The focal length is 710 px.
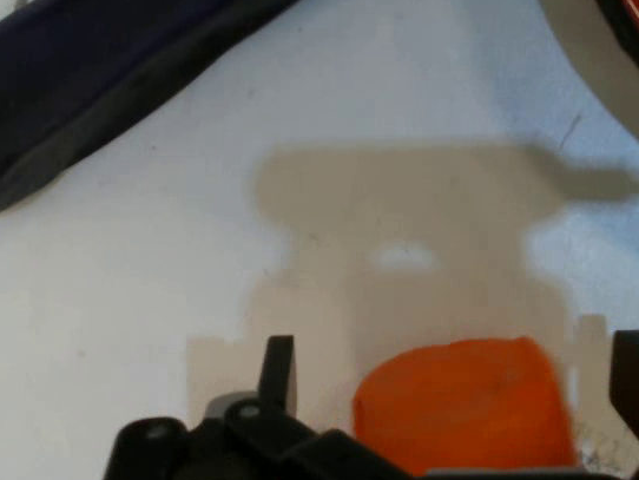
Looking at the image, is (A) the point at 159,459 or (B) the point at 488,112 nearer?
(A) the point at 159,459

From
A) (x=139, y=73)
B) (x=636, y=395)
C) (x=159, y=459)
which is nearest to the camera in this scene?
(x=159, y=459)

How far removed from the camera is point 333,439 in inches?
4.45

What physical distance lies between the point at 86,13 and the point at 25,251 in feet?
0.311

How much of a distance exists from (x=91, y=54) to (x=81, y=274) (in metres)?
0.082

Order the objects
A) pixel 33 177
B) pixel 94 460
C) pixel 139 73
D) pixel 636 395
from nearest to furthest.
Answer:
pixel 636 395, pixel 139 73, pixel 33 177, pixel 94 460

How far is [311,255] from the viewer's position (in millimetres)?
234

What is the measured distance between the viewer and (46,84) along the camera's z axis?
208 millimetres

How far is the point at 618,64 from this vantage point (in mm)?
210

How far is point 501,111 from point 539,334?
0.070 m

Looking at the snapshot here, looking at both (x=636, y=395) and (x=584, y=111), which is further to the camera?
(x=584, y=111)

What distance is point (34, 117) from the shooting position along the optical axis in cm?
21.1

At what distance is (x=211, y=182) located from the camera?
0.239 m

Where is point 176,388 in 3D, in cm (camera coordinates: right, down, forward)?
(-4.9, 5.1, 24.7)

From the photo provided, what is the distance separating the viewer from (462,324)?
22.6cm

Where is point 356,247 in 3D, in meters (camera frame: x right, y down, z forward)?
(0.012, 0.002, 0.231)

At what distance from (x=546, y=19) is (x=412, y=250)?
8.0 centimetres

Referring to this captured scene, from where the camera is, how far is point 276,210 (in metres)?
0.235

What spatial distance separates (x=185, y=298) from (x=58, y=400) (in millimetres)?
61

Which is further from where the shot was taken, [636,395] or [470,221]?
[470,221]

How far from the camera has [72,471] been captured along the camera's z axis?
25.8 cm

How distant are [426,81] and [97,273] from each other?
0.426ft

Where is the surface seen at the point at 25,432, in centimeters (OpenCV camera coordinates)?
(-10.6, 6.9, 26.1)
